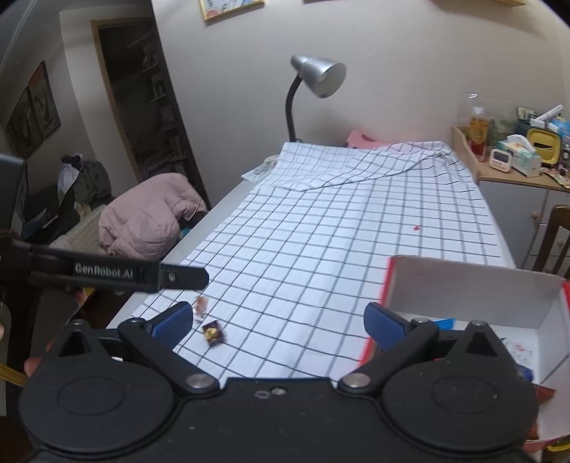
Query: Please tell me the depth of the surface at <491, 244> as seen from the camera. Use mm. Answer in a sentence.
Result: I'd estimate 422 mm.
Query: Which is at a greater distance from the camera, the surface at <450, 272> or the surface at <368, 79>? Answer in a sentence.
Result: The surface at <368, 79>, it's more distant.
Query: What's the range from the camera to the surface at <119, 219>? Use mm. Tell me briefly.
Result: Roughly 1051 mm from the viewpoint.
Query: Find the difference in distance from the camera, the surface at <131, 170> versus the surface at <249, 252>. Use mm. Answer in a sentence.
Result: I'd say 1422 mm.
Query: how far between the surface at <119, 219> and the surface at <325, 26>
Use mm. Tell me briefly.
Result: Around 1195 mm.
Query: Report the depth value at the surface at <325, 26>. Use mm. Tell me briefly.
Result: Close to 754 mm.
